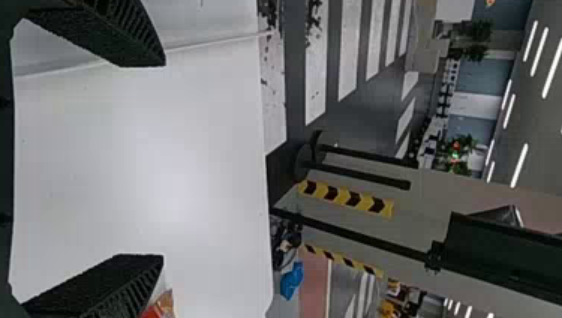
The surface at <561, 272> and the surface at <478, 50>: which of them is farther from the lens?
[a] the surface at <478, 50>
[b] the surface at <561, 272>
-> a
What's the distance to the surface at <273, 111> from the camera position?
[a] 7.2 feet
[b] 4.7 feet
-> a
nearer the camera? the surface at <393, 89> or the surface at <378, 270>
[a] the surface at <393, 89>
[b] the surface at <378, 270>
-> b
